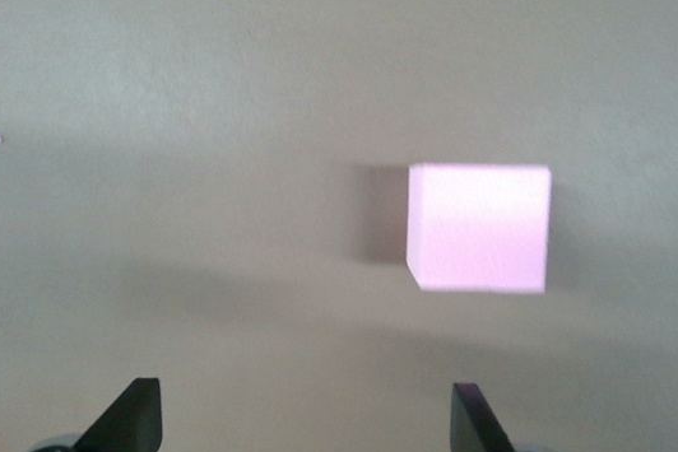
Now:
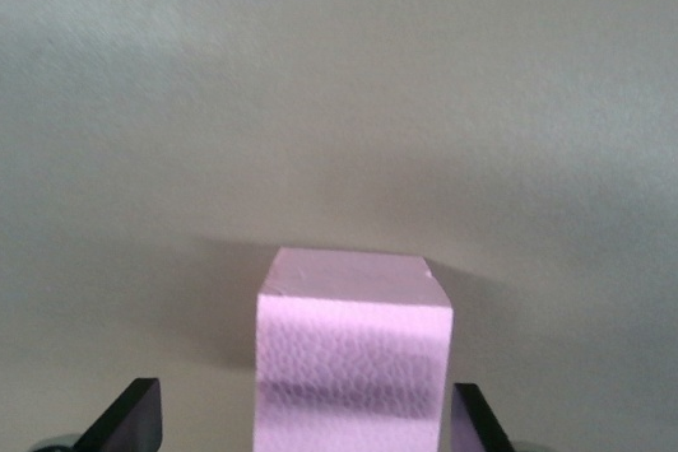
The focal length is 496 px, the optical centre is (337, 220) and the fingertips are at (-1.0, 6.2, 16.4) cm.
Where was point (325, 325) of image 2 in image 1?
[462, 191]
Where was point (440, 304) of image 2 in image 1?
[542, 167]
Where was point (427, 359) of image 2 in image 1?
[532, 218]
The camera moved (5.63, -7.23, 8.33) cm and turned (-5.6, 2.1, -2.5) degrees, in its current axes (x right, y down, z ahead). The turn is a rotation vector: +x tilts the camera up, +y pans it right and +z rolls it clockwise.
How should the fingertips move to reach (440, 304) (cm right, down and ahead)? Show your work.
Same point in image 1: (542, 167)
Lens distortion: small
With the camera's turn undone = (542, 167) rotated by (5.6, -2.1, 2.5) degrees = (527, 127)
Shift in y = 127 - 304 = -177 px
Pixels from centre = 127 - 220 = -93 px
Depth = (focal length * move down - pixels from centre * move ahead) / shift = (496 * (-7.23) - (-93) * 8.33) / (-177) = (-3586.08 - (-774.69)) / (-177) = -2811.39 / (-177) = 15.9 cm
Right of the camera = (x - centre x) * depth / focal length = (440 - 337) * 15.9 / 496 = 3.3 cm
Down from the camera = (y - centre y) * depth / focal length = (304 - 220) * 15.9 / 496 = 2.7 cm
From the fingertips = (right, down, depth) - fingertips = (3.3, 2.7, 15.9) - (-1.0, 6.2, 16.4) = (4.3, -3.5, -0.5) cm
Between the fingers? no
